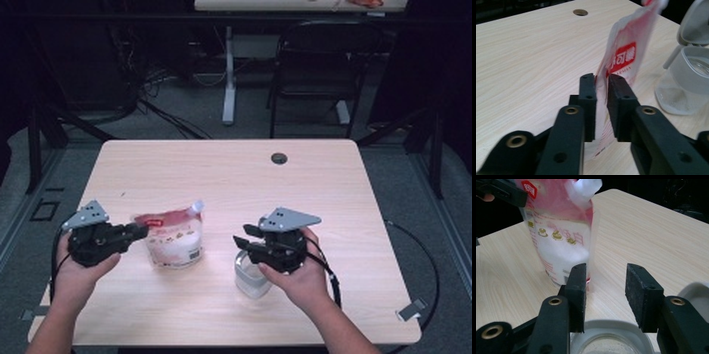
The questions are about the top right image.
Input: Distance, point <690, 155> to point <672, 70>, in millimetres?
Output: Around 244 mm, point to point.
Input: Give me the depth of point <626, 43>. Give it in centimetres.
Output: Approximately 11.9 cm.
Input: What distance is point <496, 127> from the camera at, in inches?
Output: Estimated at 9.3 in.
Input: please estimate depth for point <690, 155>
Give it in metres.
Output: I'd estimate 0.051 m.
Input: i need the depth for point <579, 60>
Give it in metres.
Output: 0.361 m.
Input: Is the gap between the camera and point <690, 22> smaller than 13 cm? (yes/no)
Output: no
